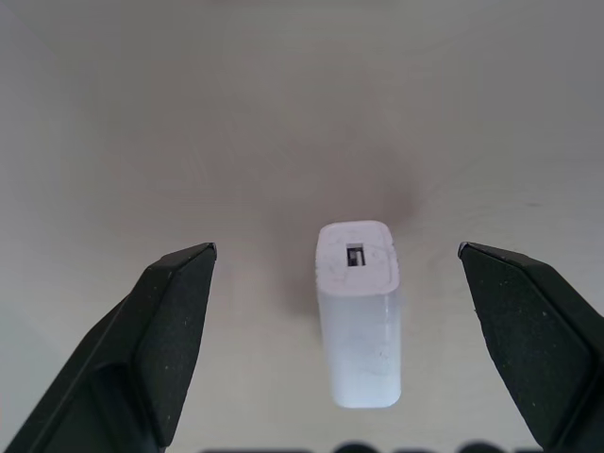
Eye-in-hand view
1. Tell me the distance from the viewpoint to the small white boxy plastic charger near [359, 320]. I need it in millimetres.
104 millimetres.
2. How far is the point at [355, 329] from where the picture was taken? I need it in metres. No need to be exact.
0.11 metres.
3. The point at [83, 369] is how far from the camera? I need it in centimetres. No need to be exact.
6 centimetres.
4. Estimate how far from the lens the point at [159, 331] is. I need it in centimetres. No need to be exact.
7 centimetres.
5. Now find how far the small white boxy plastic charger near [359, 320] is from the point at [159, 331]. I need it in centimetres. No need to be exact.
6 centimetres.
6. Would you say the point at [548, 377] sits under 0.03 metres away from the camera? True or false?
False.
